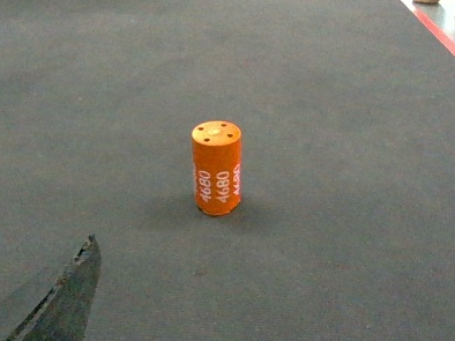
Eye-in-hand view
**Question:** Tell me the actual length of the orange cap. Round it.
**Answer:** 9 centimetres

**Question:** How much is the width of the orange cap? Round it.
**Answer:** 4 centimetres

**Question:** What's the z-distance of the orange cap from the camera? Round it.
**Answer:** 42 centimetres

